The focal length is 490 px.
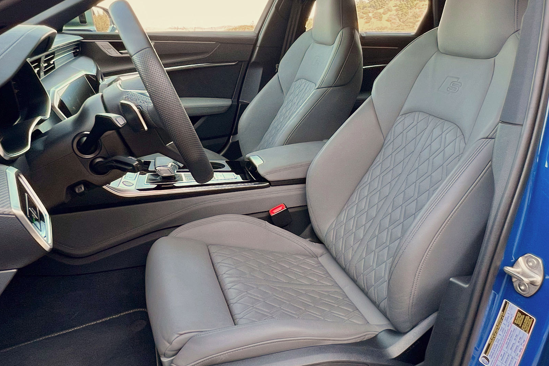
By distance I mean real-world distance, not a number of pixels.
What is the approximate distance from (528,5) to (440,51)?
0.54 meters

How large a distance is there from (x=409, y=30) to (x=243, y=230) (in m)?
2.41

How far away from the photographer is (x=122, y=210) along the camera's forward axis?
1.63 m

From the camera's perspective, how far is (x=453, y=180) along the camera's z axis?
1.03 meters

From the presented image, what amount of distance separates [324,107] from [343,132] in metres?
0.66

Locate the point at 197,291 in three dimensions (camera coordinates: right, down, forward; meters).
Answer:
(-0.19, 0.26, 1.19)

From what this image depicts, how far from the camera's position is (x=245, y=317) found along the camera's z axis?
1.16m

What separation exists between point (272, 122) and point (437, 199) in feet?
4.91

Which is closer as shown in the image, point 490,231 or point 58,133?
point 490,231

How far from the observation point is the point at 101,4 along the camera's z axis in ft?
7.08

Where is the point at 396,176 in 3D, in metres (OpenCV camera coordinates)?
(0.34, -0.02, 1.38)

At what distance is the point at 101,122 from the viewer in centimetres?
121

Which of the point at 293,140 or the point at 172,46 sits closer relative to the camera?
the point at 293,140

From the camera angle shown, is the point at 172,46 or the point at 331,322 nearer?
the point at 331,322

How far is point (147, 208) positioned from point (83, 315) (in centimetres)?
39

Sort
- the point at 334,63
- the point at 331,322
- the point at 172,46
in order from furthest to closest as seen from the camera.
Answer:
the point at 172,46, the point at 334,63, the point at 331,322

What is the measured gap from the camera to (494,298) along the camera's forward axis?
84 cm

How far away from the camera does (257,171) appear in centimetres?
182

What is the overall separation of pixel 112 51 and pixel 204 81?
55cm

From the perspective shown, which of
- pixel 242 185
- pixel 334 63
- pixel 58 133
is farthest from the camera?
pixel 334 63

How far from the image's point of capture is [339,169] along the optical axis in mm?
1494

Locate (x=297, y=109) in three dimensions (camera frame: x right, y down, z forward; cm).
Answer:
(10, -33, 219)

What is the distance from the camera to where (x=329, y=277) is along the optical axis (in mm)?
1446
